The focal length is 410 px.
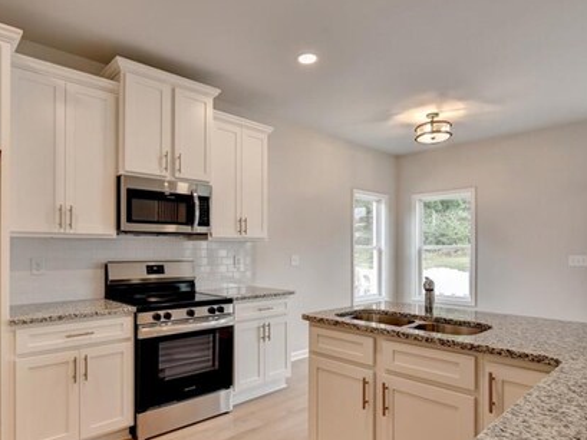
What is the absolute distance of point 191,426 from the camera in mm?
2867

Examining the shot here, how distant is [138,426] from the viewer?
102 inches

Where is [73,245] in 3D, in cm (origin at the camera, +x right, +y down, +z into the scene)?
(-163, 19, 285)

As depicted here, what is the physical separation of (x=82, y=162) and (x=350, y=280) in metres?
3.67

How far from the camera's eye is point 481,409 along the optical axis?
1.79 m

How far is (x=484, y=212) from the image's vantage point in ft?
18.2

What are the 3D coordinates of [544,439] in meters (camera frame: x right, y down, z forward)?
(0.53, 0.47, 0.93)

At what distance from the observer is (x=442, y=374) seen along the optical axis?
1890mm

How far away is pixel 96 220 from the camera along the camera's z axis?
106 inches

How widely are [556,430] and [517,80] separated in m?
3.44

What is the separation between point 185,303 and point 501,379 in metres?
1.98

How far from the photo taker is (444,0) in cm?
250

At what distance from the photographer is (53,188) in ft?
8.21

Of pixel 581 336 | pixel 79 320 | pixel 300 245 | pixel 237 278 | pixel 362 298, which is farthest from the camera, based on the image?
pixel 362 298

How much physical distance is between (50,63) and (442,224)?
16.9 ft

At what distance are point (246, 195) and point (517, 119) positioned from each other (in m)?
3.14

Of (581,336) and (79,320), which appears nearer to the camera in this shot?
(581,336)

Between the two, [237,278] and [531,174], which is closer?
[237,278]

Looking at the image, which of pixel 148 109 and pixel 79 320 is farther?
pixel 148 109

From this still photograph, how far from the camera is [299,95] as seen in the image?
3.90m

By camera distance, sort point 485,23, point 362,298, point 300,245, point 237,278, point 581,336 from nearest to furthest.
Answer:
1. point 581,336
2. point 485,23
3. point 237,278
4. point 300,245
5. point 362,298

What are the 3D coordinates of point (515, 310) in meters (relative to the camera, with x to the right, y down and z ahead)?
(2.64, 1.10, 5.24)

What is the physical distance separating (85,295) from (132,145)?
1175 millimetres
